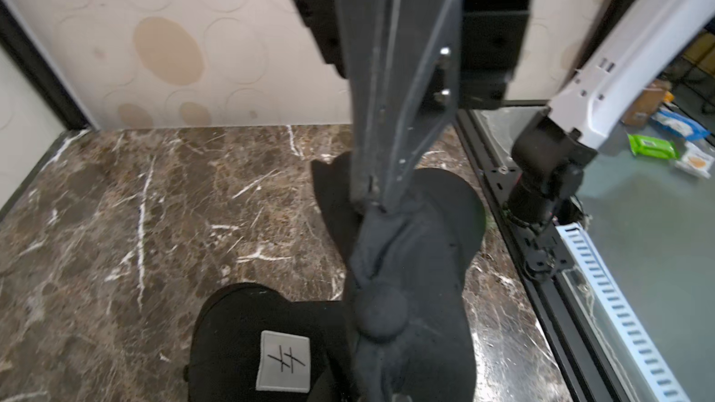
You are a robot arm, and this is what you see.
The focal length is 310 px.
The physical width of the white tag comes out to 4.6 cm.
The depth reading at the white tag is 27.6 cm.
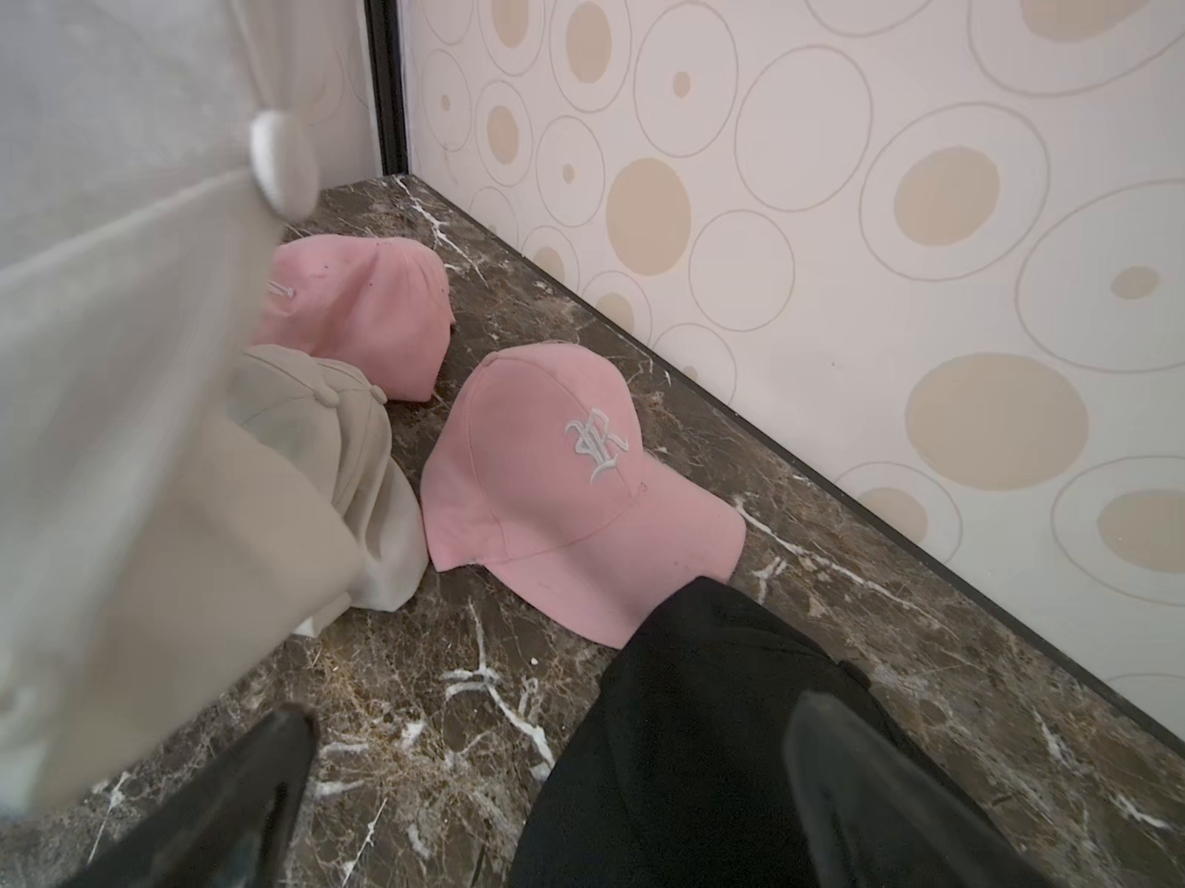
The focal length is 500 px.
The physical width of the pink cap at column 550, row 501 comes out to 14.7 cm.
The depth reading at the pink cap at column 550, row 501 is 32.1 cm.
